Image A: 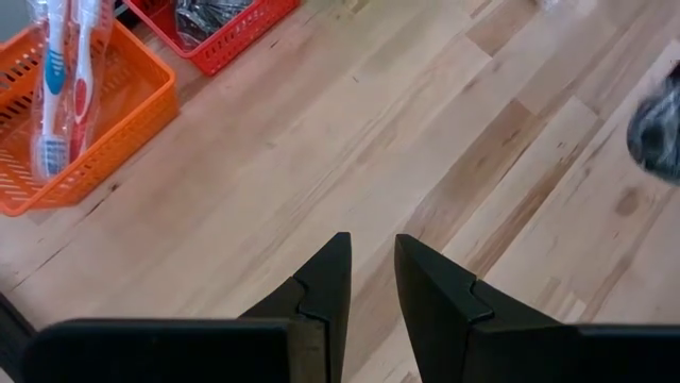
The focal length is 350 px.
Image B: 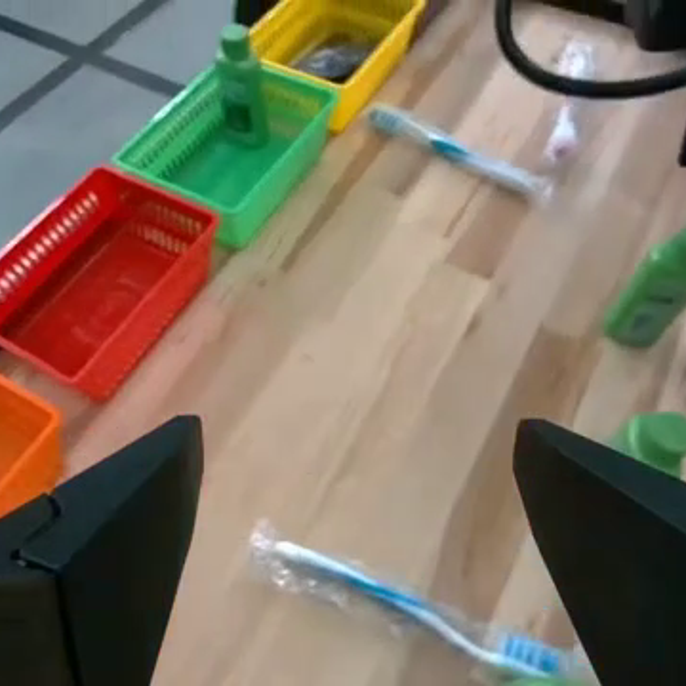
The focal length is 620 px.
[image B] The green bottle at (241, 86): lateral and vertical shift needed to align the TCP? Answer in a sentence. For the TCP to aim directly at the green bottle at (241, 86), the required in-plane correction is 6.1 cm left and 8.4 cm up.
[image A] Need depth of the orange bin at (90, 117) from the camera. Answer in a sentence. The distance from the camera to the orange bin at (90, 117) comes out to 27.7 cm.
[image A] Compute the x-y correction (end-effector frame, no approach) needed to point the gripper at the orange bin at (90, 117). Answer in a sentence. In the wrist camera view, aligning the jaws with the orange bin at (90, 117) takes a move of 21.5 cm left and 1.9 cm up.
